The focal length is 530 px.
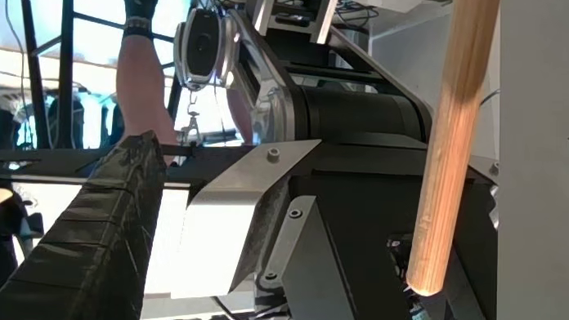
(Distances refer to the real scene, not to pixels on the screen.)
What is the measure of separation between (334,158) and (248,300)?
0.208m

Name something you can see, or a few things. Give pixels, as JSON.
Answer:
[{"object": "light wooden chopstick", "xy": [459, 86]}]

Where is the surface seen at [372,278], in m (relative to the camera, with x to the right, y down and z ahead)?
(0.064, 0.087, 0.382)

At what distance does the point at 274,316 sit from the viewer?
56.1cm

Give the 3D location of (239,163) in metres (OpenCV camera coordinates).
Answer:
(-0.035, 0.003, 0.424)

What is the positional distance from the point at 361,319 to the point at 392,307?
0.025 meters

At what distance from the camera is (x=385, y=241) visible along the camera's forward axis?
408mm

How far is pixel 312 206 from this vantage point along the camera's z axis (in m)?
0.427

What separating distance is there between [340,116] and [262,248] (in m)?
0.151

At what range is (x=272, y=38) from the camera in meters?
0.794

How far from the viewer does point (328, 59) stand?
2.503 ft

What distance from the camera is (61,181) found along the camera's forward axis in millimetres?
378

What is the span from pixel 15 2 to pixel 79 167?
5.359 ft

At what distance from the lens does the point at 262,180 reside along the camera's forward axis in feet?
1.371

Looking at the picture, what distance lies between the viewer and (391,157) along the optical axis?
471 mm
